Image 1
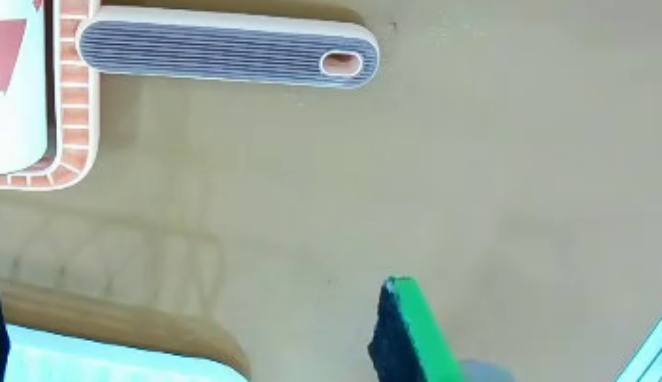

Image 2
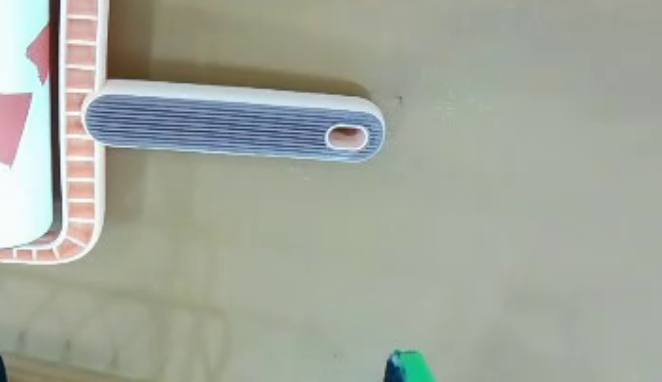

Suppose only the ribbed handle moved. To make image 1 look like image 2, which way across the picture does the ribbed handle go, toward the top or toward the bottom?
toward the bottom
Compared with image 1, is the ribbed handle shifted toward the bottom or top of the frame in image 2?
bottom
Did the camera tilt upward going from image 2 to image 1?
no
